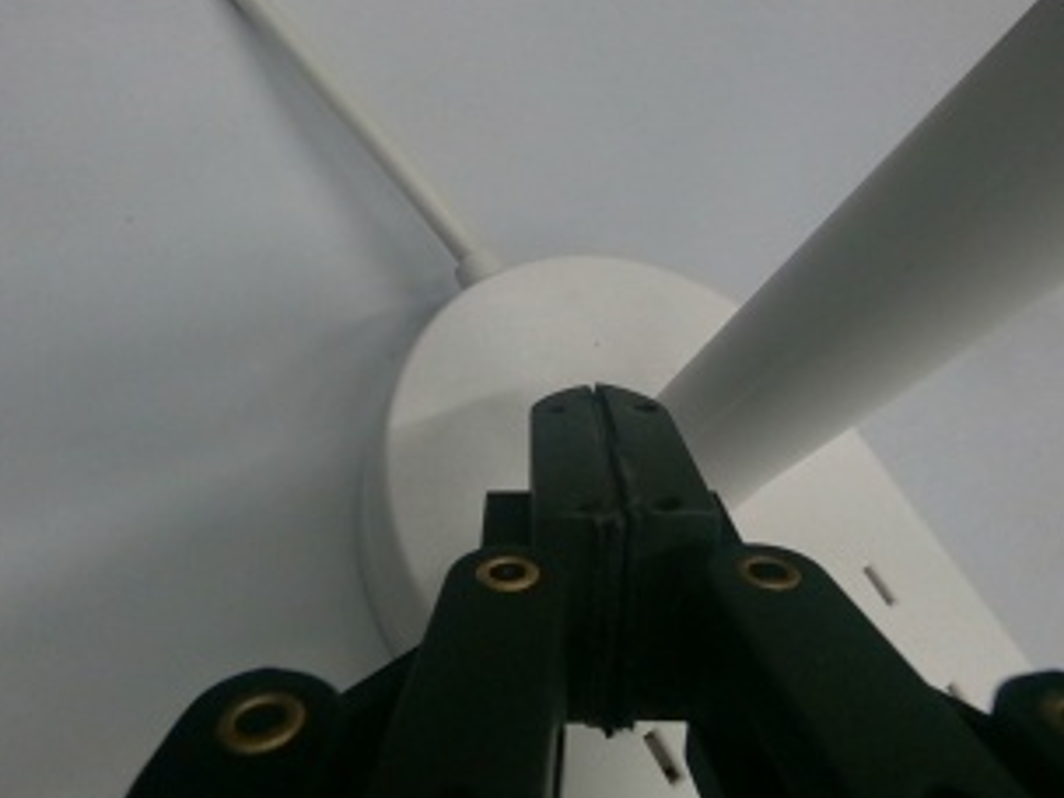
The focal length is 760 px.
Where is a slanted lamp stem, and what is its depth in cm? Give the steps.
Position in the image: (967, 208)
Edges: (917, 129), (1031, 302)
Apparent size = √((1031 − 917)² + (302 − 129)²) = 207 px
Real size ≈ 2.1 cm
Depth = focal length × real size ÷ apparent size = 760 × 2.1 ÷ 207 = 7.7 cm
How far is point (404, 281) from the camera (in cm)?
17.5
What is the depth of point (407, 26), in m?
0.219
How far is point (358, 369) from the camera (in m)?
0.161
